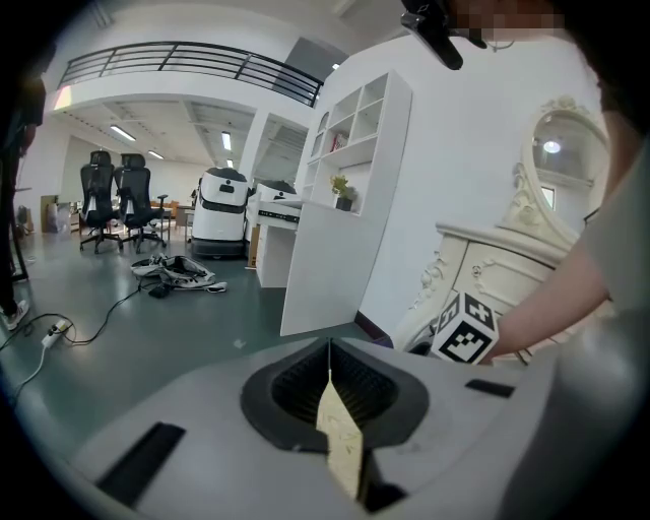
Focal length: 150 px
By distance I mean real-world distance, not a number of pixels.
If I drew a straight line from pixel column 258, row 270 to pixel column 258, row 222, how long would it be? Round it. 1.0 m
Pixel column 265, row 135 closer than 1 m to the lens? No
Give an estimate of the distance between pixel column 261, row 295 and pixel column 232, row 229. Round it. 1.0 m
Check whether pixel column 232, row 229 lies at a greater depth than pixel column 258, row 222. Yes
